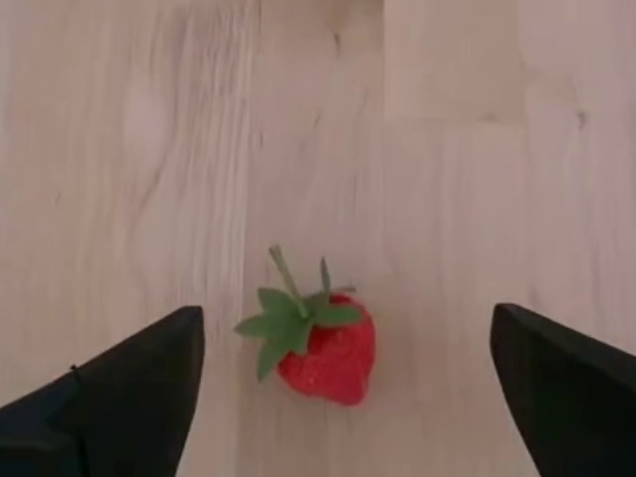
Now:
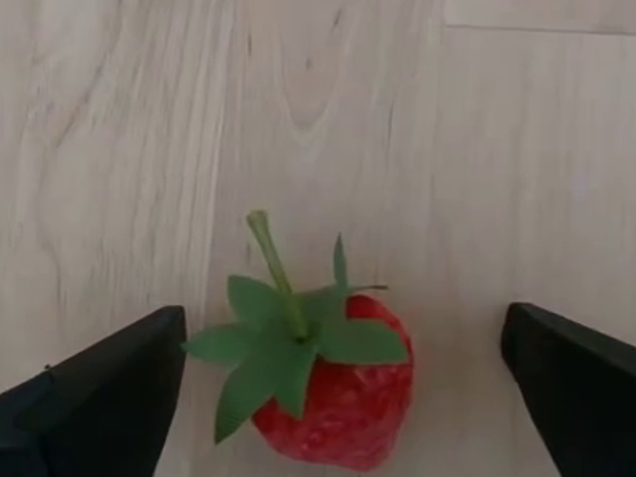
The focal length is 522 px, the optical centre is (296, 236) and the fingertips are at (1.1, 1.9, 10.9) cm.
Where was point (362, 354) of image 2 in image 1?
[337, 322]
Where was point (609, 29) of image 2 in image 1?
[489, 120]
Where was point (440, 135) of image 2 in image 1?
[387, 192]
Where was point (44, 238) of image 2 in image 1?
[134, 273]
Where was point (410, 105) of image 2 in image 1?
[366, 173]
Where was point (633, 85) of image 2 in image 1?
[506, 155]
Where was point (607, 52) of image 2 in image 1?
[489, 135]
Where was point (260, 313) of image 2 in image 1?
[278, 307]
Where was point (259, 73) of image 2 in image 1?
[269, 157]
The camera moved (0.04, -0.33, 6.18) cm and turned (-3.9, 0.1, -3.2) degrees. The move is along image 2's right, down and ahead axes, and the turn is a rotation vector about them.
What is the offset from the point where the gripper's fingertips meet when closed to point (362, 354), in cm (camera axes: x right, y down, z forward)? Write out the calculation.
In image 1: (337, 322)
Lens distortion: small
Without the rotation = (337, 322) rotated by (3.9, -0.1, 3.2) degrees = (332, 288)
Parallax in y = 288 - 354 = -66 px
Pixels from centre = 288 - 236 = 52 px
Depth = (focal length * move down - pixels from centre * move ahead) / parallax = (522 * (-0.33) - 52 * 6.18) / (-66) = (-172.26 - 321.36) / (-66) = -493.62 / (-66) = 7.5 cm
Right of the camera = (x - centre x) * depth / focal length = (362 - 296) * 7.5 / 522 = 0.9 cm
Down from the camera = (y - centre y) * depth / focal length = (354 - 236) * 7.5 / 522 = 1.7 cm
Offset = (right, down, depth) - fingertips = (0.9, 1.7, 7.5) - (1.1, 1.9, 10.9) = (-0.2, -0.2, -3.4) cm
If I closed now, would that point be between the fingertips? maybe
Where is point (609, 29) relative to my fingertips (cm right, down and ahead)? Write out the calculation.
In image 1: (489, 120)
Lens distortion: small
Without the rotation = (489, 120) rotated by (3.9, -0.1, 3.2) degrees = (499, 93)
Parallax in x = 499 - 609 = -110 px
Pixels from centre = 499 - 296 = 203 px
Depth = (focal length * move right - pixels from centre * move ahead) / parallax = (522 * 0.04 - 203 * 6.18) / (-110) = (20.88 - 1254.54) / (-110) = -1233.66 / (-110) = 11.2 cm
Right of the camera = (x - centre x) * depth / focal length = (609 - 296) * 11.2 / 522 = 6.7 cm
Down from the camera = (y - centre y) * depth / focal length = (29 - 236) * 11.2 / 522 = -4.4 cm
Offset = (right, down, depth) - fingertips = (6.7, -4.4, 11.2) - (1.1, 1.9, 10.9) = (5.6, -6.3, 0.3) cm
If I closed now, would that point be between the fingertips? no
